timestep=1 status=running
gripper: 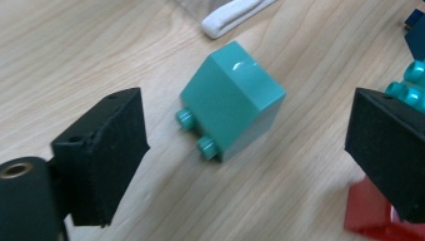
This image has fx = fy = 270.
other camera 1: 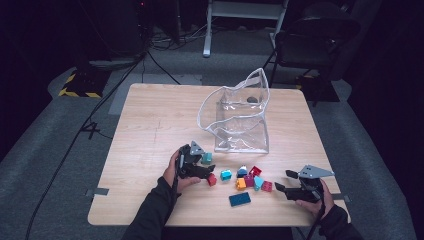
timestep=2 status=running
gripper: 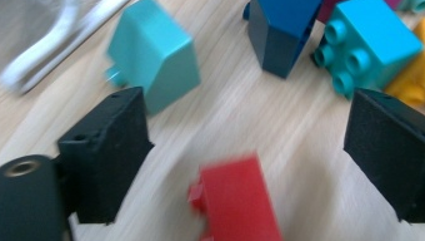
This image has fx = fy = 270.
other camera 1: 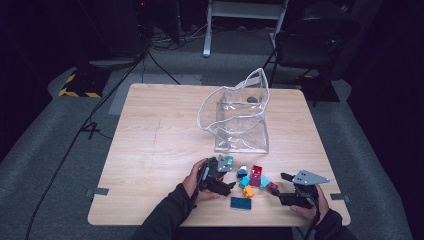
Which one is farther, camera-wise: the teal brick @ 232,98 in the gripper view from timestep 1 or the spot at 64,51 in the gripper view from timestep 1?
The spot at 64,51 in the gripper view from timestep 1
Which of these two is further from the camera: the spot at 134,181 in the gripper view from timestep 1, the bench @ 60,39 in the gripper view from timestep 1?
The bench @ 60,39 in the gripper view from timestep 1
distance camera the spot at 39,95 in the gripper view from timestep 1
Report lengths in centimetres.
13.4 cm
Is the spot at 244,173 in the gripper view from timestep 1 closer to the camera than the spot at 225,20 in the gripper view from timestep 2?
Yep
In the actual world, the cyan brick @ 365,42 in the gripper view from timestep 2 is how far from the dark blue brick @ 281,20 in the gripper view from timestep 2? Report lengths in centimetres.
3.2 cm
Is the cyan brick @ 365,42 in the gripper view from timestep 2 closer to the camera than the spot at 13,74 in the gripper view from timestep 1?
Yep
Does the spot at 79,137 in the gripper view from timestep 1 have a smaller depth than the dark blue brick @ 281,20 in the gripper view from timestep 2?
Yep
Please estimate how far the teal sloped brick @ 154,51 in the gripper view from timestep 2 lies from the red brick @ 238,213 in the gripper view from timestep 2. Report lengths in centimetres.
6.5 cm
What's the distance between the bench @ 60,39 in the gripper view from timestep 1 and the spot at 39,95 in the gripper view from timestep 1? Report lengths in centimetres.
3.4 cm
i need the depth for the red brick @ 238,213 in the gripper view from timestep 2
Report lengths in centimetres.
8.8 cm
